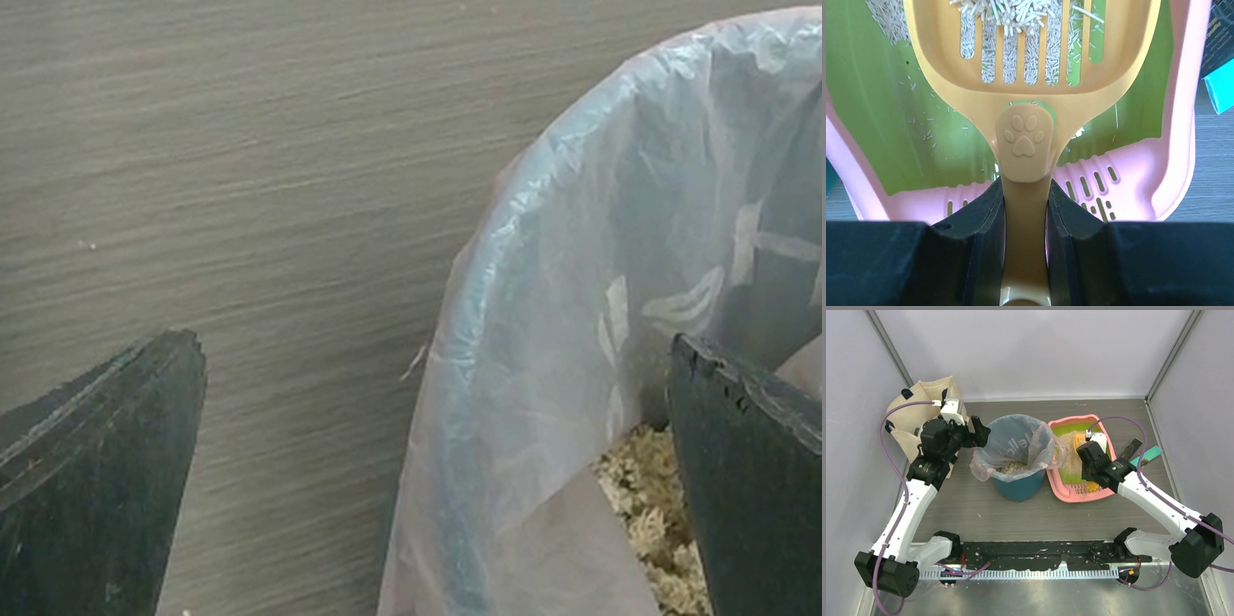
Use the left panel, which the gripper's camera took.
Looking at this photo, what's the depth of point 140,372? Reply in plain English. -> It's 12.2cm away.
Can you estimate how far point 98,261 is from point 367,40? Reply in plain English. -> The distance is about 20.9cm.
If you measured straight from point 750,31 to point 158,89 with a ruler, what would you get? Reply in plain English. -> roughly 37.3cm
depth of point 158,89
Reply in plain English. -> It's roughly 49.1cm from the lens.
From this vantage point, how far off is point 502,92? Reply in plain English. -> Point 502,92 sits about 53.1cm away.
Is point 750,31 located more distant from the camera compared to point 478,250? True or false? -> true
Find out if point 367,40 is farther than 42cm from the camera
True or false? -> true
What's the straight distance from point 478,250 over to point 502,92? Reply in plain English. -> About 38.3cm apart.
